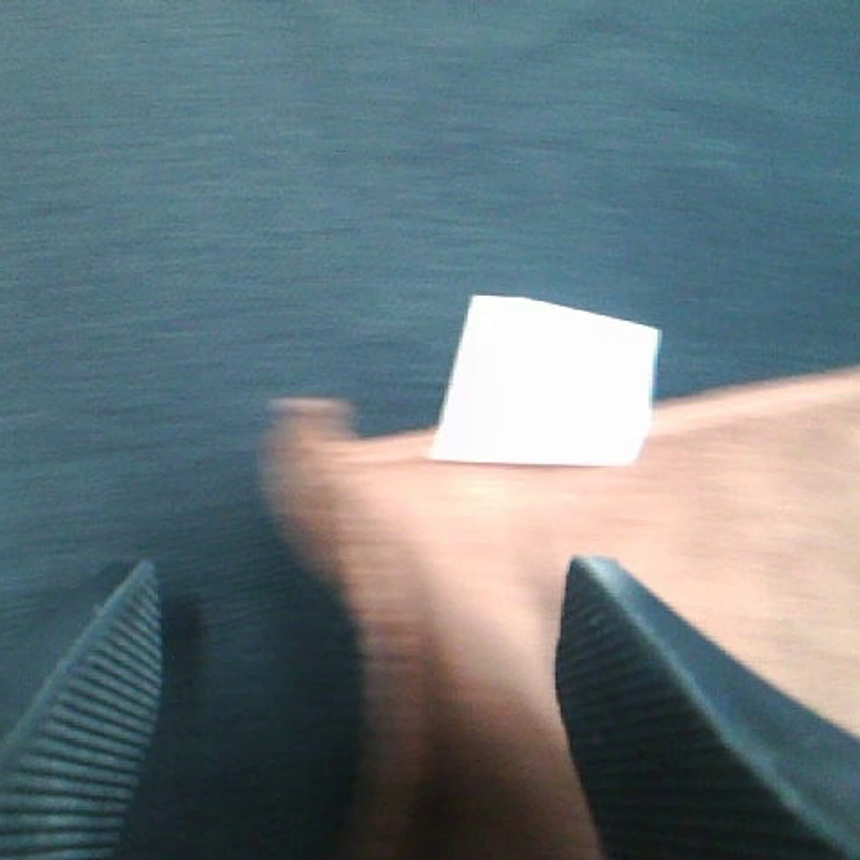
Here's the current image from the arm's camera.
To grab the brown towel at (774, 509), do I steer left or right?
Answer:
right
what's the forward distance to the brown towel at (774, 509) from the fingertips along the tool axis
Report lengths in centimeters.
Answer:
4.3 centimetres
